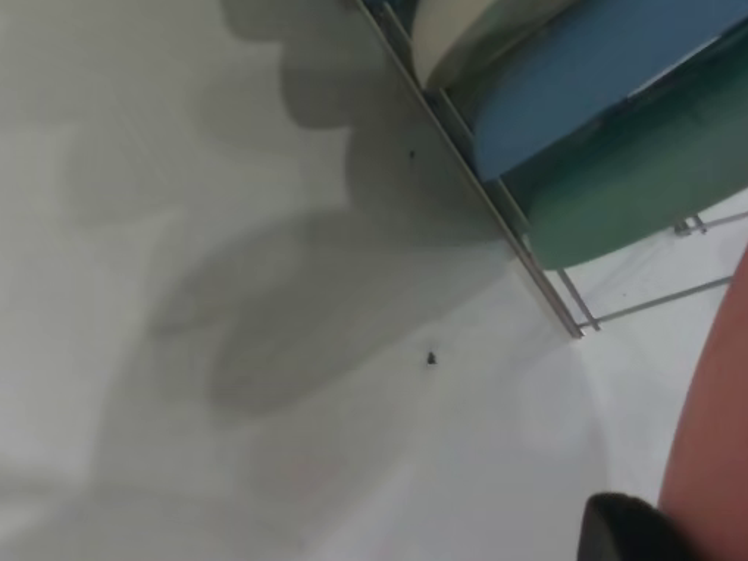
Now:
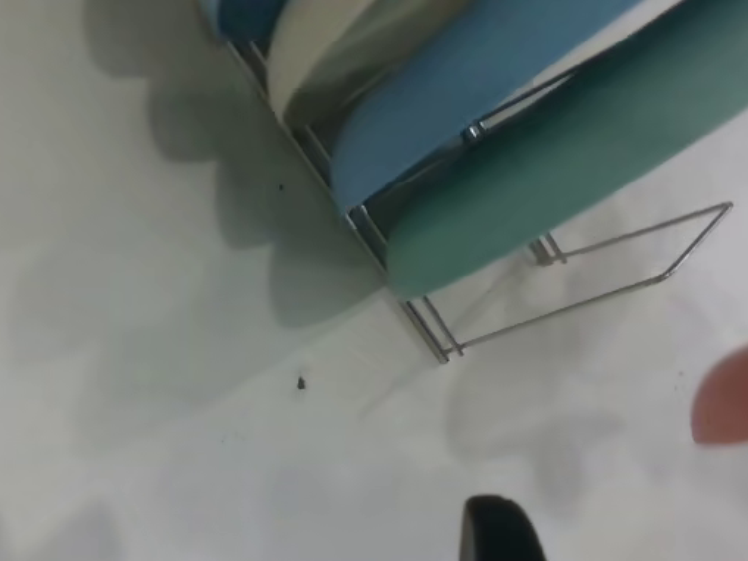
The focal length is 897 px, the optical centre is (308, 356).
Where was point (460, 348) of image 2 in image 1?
[596, 323]
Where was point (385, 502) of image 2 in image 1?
[515, 483]
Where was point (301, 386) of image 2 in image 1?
[429, 362]
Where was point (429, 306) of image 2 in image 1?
[565, 278]
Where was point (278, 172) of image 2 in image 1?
[409, 138]
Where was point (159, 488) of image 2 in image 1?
[288, 462]
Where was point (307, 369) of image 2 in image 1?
[436, 343]
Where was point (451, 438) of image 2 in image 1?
[584, 417]
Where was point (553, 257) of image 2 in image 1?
[692, 228]
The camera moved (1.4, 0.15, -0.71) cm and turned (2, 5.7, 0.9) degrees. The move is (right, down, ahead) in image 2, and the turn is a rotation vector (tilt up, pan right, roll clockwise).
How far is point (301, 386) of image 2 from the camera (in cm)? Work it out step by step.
Same point in image 1: (429, 362)
Lens distortion: small
Corrected for the turn = (429, 362) rotated by (-2, -5.7, -0.9) degrees = (339, 392)
Disparity in x = 339 − 301 = 38 px
Pixels from centre = 339 − 308 = 31 px
Depth = (focal length × move right − pixels from centre × move ahead) ÷ disparity = (897 × 1.4 − 31 × (-0.71)) ÷ 38 = (1255.8 − (-22.01)) ÷ 38 = 1277.81 ÷ 38 = 33.6 cm
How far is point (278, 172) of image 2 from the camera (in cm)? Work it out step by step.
Same point in image 1: (409, 138)
Lens distortion: small
Corrected for the turn = (409, 138) rotated by (-2, -5.7, -0.9) degrees = (316, 171)
Disparity in x = 316 − 278 = 38 px
Pixels from centre = 316 − 308 = 8 px
Depth = (focal length × move right − pixels from centre × move ahead) ÷ disparity = (897 × 1.4 − 8 × (-0.71)) ÷ 38 = (1255.8 − (-5.68)) ÷ 38 = 1261.48 ÷ 38 = 33.2 cm
